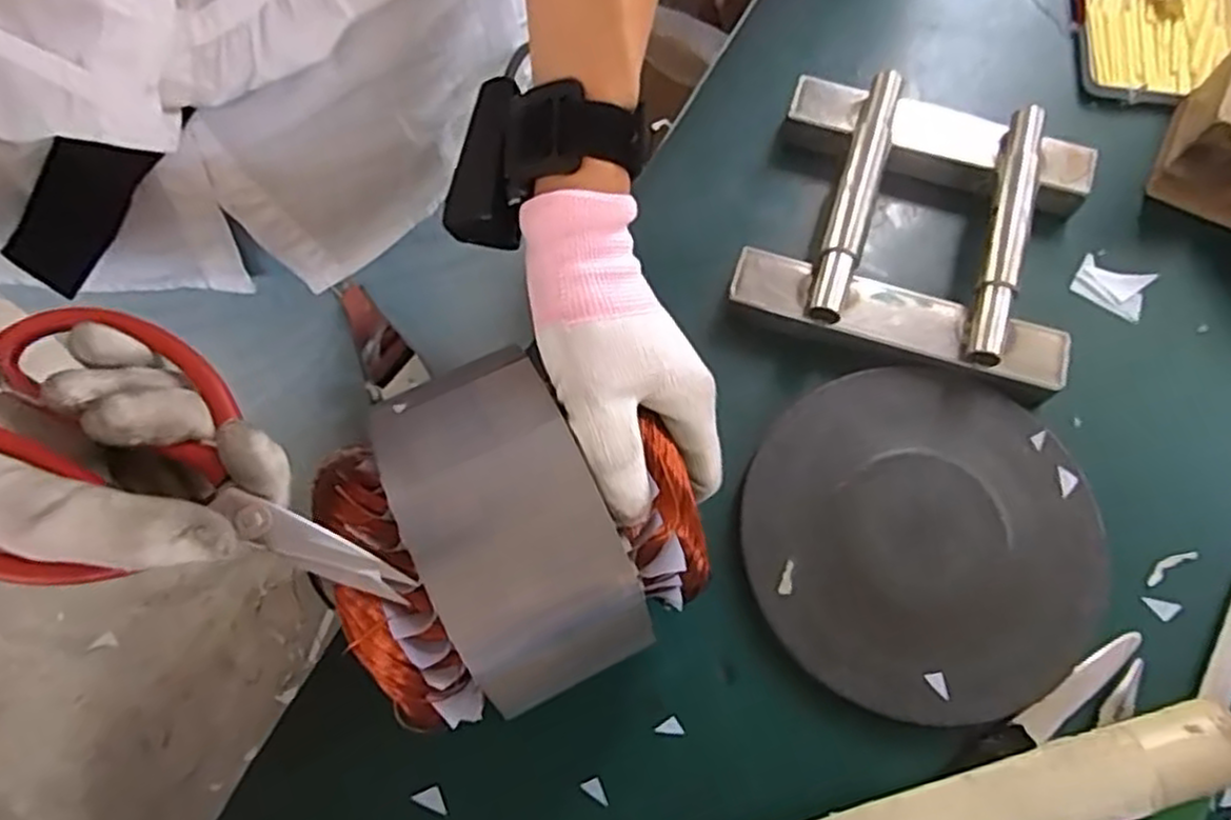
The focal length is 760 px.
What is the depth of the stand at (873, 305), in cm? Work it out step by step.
Edge pixels: (737, 259), (1070, 356)
Physical span: about 21.5 cm
Apparent span = sqrt((1070 - 737)^2 + (356 - 259)^2) = 347 px
Depth = focal length * physical span / apparent span = 760 * 21.5 / 347 = 47.1 cm
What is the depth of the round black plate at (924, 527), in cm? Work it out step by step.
Edge pixels: (739, 548), (1107, 548)
Physical span: about 20.5 cm
Apparent span = 1107 - 739 = 368 px
Depth = focal length * physical span / apparent span = 760 * 20.5 / 368 = 42.3 cm
